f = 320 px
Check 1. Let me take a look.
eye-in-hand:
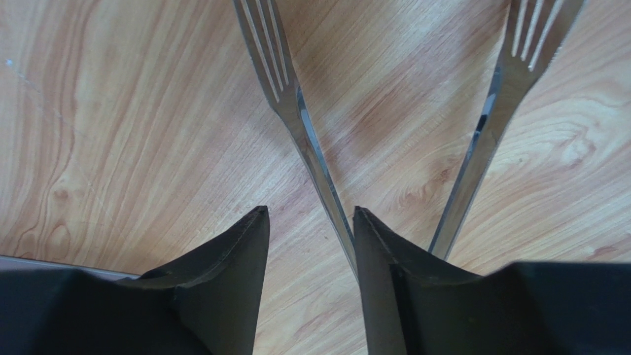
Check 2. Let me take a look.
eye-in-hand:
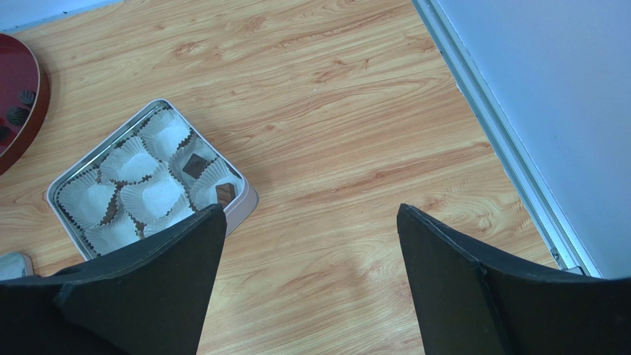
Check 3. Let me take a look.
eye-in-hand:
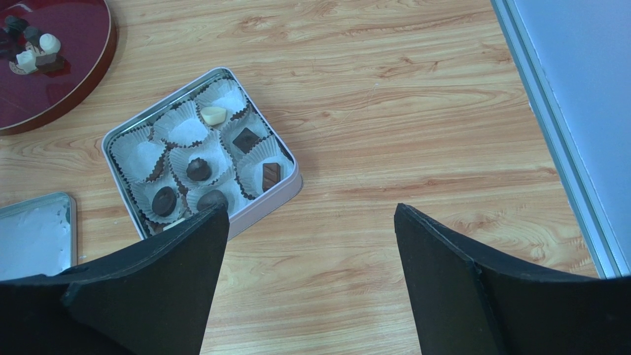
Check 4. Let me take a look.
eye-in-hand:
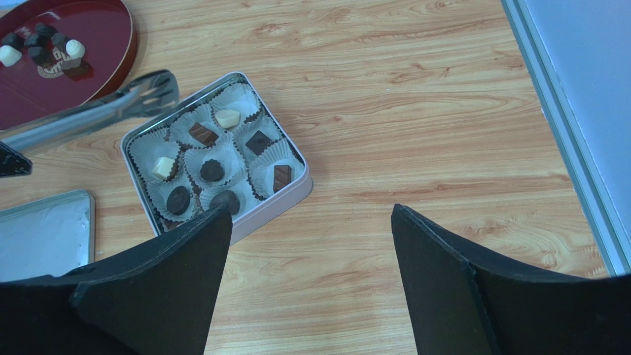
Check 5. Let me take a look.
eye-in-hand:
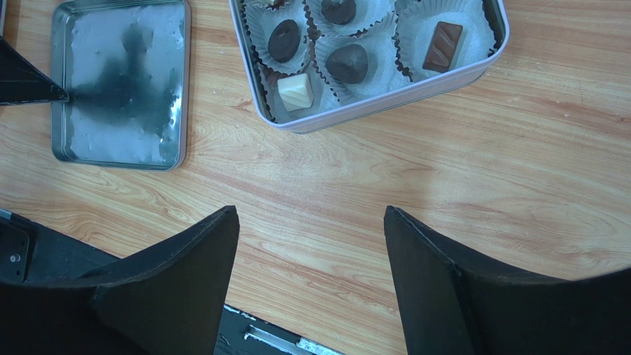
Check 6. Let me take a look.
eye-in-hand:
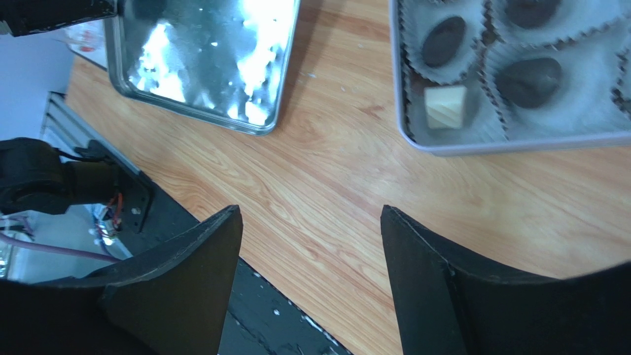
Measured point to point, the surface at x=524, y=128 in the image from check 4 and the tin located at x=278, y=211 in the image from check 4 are 0.325 m apart.
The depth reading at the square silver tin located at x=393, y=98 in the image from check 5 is 0.237 m.
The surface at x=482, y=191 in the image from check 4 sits 0.374 m from the camera.
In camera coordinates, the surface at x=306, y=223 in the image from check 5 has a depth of 0.302 m.
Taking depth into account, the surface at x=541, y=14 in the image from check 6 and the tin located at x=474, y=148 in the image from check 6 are 0.094 m apart.
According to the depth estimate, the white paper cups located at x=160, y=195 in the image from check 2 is 0.381 m from the camera.
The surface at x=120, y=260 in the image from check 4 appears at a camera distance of 0.083 m.
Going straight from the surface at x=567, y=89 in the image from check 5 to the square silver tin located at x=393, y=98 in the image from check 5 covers 0.134 m.
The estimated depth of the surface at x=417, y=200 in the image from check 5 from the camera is 0.273 m.
